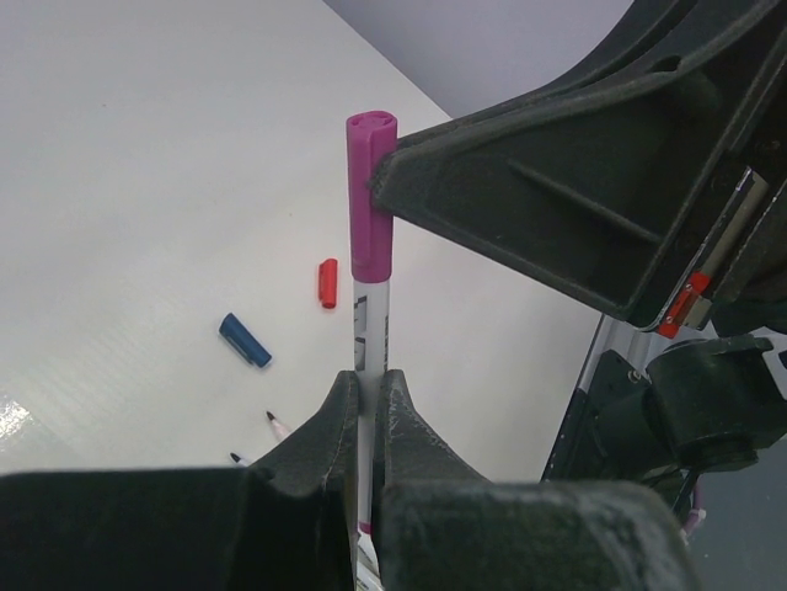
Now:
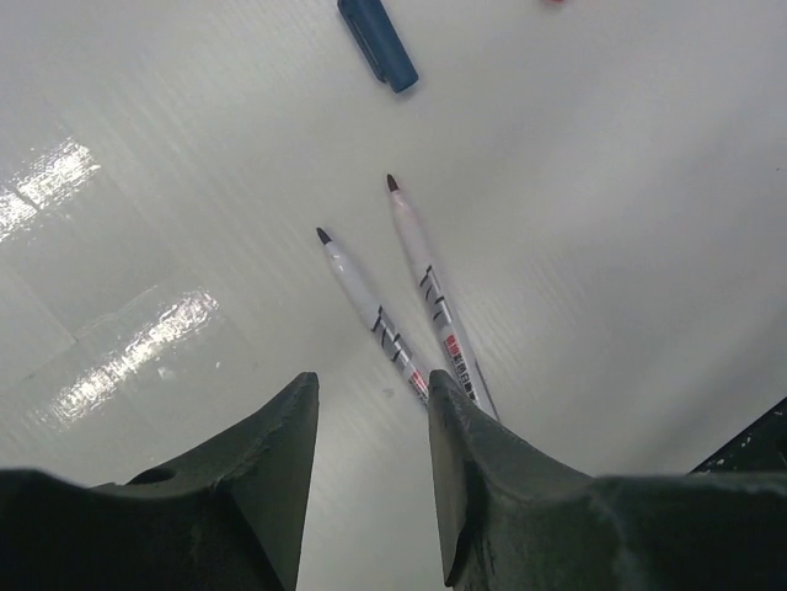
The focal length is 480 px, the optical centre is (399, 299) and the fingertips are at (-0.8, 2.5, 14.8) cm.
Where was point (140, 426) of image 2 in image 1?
out of view
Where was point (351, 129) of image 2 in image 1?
[238, 391]
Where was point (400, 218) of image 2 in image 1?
[280, 433]
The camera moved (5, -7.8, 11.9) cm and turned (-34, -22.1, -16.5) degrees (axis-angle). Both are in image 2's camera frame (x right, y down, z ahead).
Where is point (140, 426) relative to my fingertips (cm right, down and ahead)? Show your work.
Same point in image 1: out of view, so can't triangulate
Depth by eye ≈ 18.6 cm
Right of the camera ≈ -10.2 cm
Down from the camera ≈ 5.0 cm
From the fingertips = (right, down, depth) − fingertips = (-10.2, 5.0, 18.6) − (-0.8, 2.5, 14.8) = (-9.4, 2.5, 3.8) cm
Between the fingers? no
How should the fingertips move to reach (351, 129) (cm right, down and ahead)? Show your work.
Same point in image 1: (238, 391)
Lens distortion: small
With the camera's turn undone = (238, 391) rotated by (34, 22.1, 16.5) degrees = (450, 72)
Parallax in x = 450 − 351 = 99 px
Pixels from centre = 450 − 399 = 51 px
Depth = (focal length × move right − pixels from centre × move ahead) / parallax = (480 × 5 − 51 × 11.9) / 99 = (2400 − 606.9) / 99 = 1793.1 / 99 = 18.1 cm
Right of the camera = (x − centre x) × depth / focal length = (351 − 399) × 18.1 / 480 = -1.8 cm
Down from the camera = (y − centre y) × depth / focal length = (129 − 299) × 18.1 / 480 = -6.4 cm
From the fingertips = (right, down, depth) − fingertips = (-1.8, -6.4, 18.1) − (-0.8, 2.5, 14.8) = (-1.0, -8.9, 3.3) cm
Between the fingers? no
